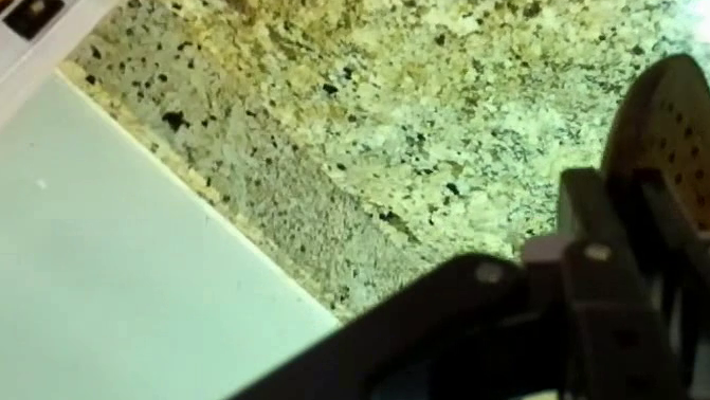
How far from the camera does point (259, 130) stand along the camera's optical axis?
70.5 cm

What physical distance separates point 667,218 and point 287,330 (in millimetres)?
592

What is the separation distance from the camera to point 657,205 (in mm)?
142

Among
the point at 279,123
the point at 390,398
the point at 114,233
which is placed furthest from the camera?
the point at 279,123

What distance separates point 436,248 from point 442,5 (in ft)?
0.984

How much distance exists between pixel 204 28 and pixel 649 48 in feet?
1.179

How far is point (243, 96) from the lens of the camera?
70.1 centimetres

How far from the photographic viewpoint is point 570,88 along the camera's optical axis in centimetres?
57.4

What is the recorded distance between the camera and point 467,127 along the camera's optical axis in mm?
644

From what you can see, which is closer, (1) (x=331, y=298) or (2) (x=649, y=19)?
(2) (x=649, y=19)

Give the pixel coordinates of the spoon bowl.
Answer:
(681,129)

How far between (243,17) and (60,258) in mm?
226

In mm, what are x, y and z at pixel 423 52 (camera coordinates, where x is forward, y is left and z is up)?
(599, -54, 115)

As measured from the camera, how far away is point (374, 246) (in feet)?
2.566

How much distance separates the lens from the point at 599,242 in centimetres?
12.4

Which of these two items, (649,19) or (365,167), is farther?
(365,167)

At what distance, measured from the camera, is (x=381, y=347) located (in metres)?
0.104

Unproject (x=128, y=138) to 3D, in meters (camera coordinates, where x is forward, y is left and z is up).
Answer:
(0.631, 0.171, 0.049)
